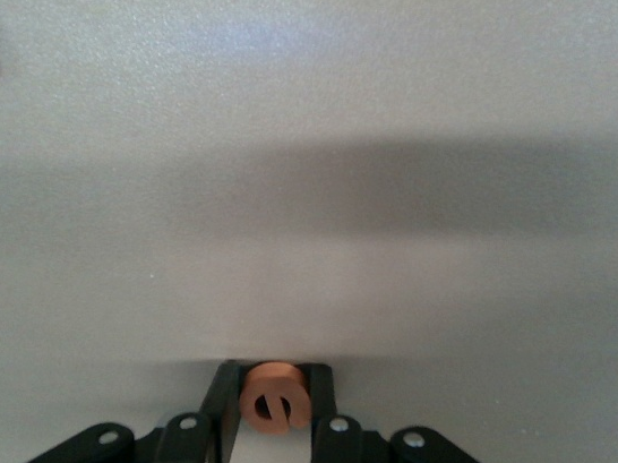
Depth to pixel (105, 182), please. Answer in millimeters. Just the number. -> 143
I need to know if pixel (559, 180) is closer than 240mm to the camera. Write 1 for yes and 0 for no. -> 1
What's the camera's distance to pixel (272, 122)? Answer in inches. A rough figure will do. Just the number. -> 5
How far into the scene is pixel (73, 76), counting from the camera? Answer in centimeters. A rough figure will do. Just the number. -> 13
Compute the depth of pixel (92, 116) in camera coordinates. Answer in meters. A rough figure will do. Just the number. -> 0.14
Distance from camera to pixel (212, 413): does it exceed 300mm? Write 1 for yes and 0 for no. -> 0
